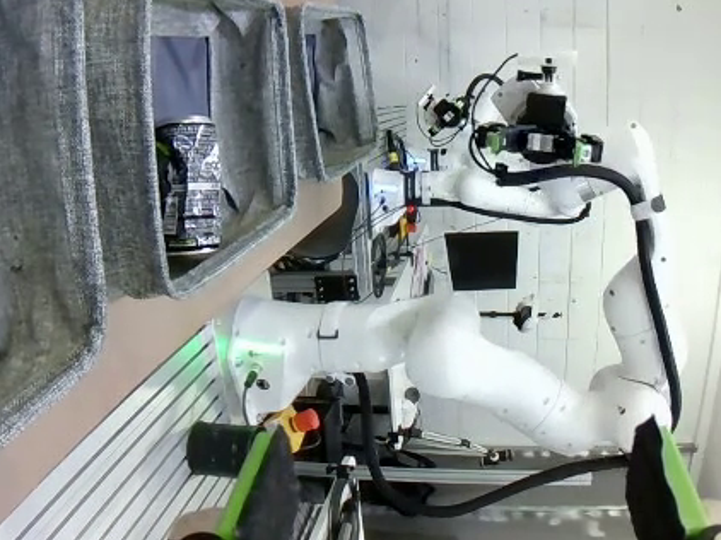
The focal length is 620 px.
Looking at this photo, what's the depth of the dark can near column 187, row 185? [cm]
48.5 cm
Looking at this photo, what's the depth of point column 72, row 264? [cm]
30.6 cm
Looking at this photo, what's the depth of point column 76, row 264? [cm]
30.6 cm
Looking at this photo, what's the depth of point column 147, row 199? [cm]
36.9 cm
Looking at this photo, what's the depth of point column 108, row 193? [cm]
37.6 cm
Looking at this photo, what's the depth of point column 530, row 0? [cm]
328.0 cm
